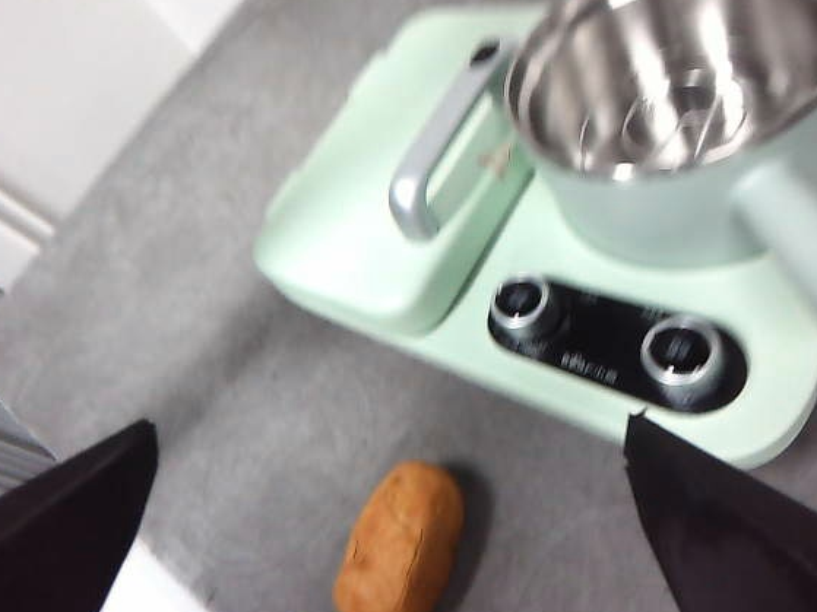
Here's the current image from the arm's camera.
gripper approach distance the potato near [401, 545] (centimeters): 17
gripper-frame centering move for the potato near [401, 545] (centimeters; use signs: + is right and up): (1, -18)
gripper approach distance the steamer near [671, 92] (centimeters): 26
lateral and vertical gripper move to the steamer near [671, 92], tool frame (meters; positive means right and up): (0.15, 0.04)
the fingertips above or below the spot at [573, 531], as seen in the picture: above
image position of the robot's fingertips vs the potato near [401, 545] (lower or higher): higher
